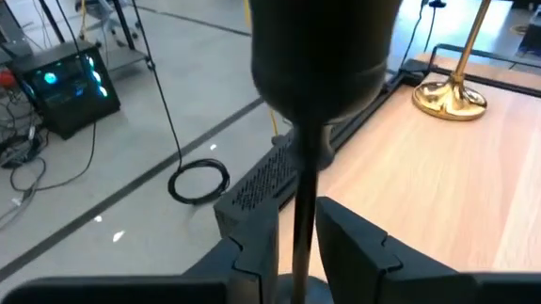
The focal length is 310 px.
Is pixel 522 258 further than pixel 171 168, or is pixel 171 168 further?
pixel 171 168

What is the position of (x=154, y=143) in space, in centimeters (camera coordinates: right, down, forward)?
(-72.1, -5.2, 188.2)

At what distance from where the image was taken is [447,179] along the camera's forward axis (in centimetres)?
22.4

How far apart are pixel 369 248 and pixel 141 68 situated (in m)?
3.00

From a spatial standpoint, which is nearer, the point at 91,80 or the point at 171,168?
the point at 171,168

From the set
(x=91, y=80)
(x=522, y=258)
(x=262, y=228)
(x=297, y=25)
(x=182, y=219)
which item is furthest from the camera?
(x=91, y=80)

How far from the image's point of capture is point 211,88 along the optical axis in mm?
2369

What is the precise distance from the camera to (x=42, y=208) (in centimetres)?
153.0

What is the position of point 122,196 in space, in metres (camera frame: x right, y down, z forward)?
(-0.769, 0.230, 1.564)

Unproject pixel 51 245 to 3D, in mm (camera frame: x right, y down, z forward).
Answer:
(-1004, 426, 1360)

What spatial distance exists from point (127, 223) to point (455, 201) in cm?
149.1

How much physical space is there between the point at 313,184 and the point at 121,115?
234.5 cm

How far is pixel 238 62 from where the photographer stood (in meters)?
2.70

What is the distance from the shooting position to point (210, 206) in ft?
4.84

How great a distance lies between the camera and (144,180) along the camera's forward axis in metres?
1.64

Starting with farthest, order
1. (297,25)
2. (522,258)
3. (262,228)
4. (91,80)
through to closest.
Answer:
(91,80) → (522,258) → (262,228) → (297,25)

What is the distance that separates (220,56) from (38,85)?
148.0cm

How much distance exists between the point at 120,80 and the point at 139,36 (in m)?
0.85

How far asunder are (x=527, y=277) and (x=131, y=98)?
256.7 centimetres

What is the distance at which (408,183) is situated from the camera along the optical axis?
0.733ft

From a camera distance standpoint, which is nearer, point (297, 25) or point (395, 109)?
point (297, 25)

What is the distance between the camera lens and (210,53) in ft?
9.49

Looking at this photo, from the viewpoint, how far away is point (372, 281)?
0.06 metres
